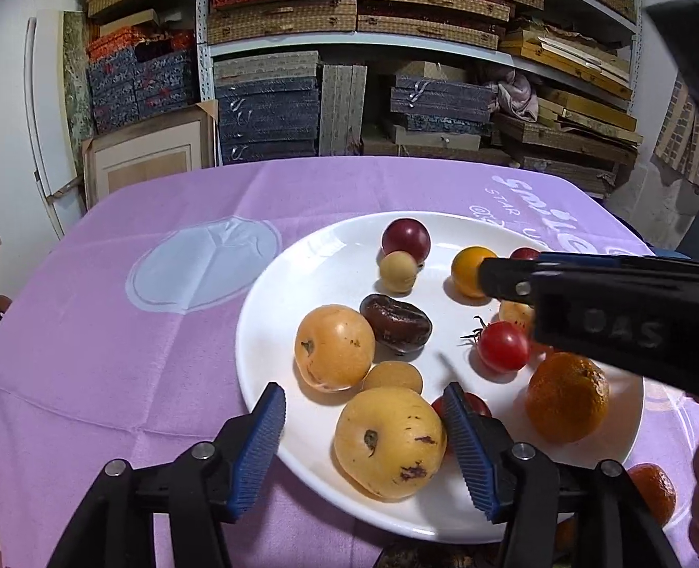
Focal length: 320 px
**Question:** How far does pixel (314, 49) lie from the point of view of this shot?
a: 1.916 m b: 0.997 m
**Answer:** b

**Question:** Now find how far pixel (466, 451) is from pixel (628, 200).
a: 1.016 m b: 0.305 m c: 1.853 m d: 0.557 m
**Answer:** c

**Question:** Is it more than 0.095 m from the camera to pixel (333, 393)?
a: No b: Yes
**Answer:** b

